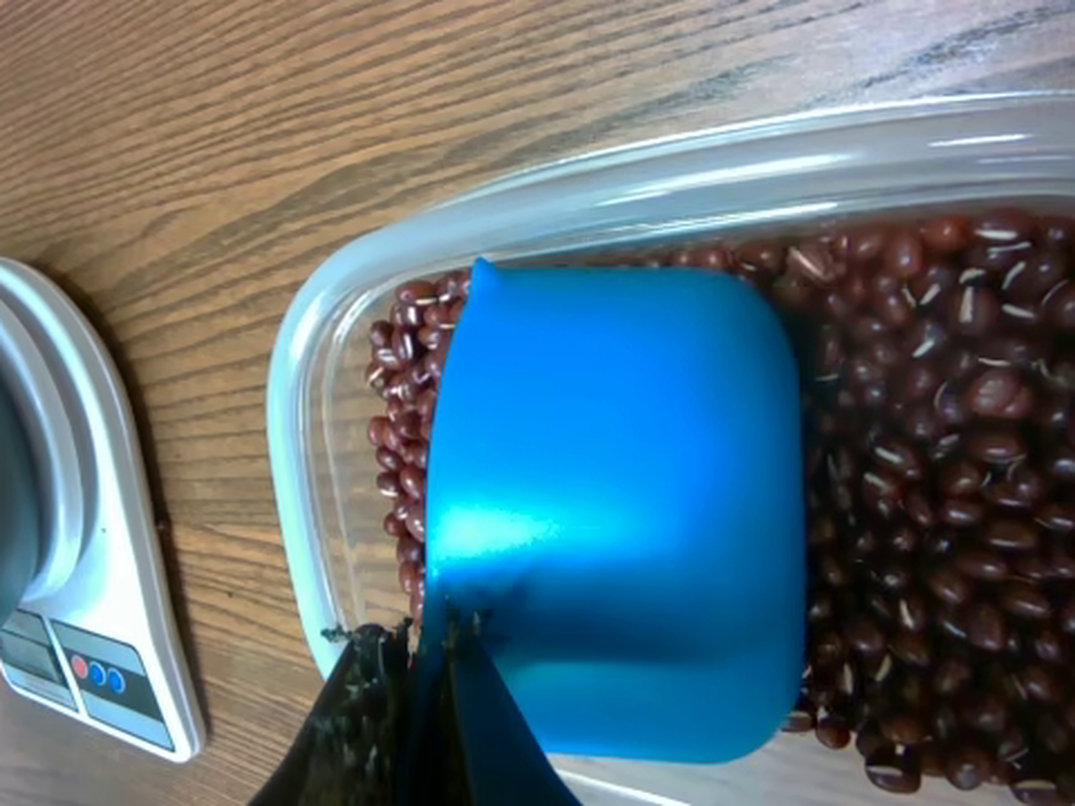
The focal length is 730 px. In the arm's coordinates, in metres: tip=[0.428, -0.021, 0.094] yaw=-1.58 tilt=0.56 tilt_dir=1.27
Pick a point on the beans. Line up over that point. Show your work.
Beans: at (979, 448)
Spot straight below the gripper: (479, 621)
Offset right in the image ≈ 0.059 m
Offset up in the image ≈ 0.025 m
Image right, in the arm's axes = (cos(yaw), sin(yaw)) = (cos(-1.58), sin(-1.58)) = (-0.009, -1.000)
Image up, in the arm's axes = (-sin(yaw), cos(yaw)) = (1.000, -0.009)
Move = offset right × image right + offset up × image up = 0.059 × (-0.009, -1.000) + 0.025 × (1.000, -0.009) = (0.024, -0.059) m
Target = tip + move = (0.428, -0.021) + (0.024, -0.059) = (0.452, -0.080) m
Length of the move = √(0.024² + (-0.059)²) = 0.064 m
Already lined up (within 0.02 m)? 0.064 ≥ 0.02, so no
